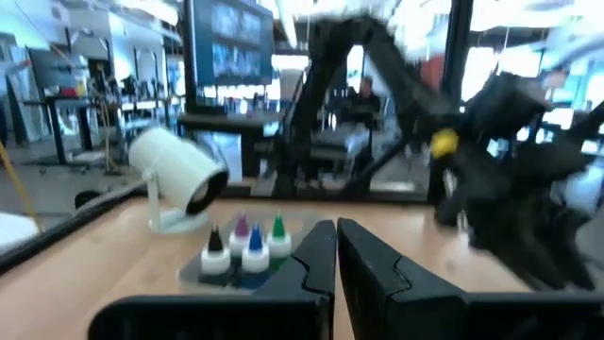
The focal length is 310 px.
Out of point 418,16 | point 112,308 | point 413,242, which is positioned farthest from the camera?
point 418,16

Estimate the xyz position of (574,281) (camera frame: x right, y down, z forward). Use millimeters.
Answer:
(249, 100, 279)

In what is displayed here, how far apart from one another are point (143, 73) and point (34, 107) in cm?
139.6

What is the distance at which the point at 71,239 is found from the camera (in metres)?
0.530

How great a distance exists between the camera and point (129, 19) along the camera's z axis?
4.417 m

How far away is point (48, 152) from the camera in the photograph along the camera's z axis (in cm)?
397.6

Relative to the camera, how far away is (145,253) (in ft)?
1.616

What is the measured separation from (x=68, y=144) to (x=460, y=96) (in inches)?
187.17

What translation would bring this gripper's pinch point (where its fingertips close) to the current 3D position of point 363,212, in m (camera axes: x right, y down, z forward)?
(0.126, 0.069, 0.593)

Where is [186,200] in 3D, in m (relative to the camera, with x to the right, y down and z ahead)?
(-0.201, 0.046, 0.518)

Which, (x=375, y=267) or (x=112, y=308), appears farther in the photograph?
(x=375, y=267)

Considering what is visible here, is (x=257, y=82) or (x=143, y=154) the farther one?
(x=257, y=82)

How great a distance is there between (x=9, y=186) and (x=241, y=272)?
4.106 meters

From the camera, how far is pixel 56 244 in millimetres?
510

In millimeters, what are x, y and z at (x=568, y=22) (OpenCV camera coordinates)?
(3131, -1792, 3593)

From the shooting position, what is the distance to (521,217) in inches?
11.65

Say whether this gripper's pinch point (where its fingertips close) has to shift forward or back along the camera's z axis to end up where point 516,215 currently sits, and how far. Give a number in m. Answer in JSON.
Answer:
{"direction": "forward", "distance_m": 0.178}

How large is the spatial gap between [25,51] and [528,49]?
6.236m

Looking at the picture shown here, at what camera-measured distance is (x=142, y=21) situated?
14.688 feet

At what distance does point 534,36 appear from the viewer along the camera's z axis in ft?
12.471

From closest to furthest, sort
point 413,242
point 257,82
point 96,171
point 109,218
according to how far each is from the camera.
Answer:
point 413,242, point 109,218, point 257,82, point 96,171

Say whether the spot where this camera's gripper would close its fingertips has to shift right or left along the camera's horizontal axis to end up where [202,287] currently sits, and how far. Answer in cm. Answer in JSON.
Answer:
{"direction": "left", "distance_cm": 10.5}

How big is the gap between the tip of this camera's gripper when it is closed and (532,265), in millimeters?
264

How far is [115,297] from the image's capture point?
0.385m

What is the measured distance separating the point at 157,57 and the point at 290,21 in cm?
209.1

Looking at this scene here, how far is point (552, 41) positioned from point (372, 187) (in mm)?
4379

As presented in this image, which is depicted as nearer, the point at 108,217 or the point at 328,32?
the point at 328,32
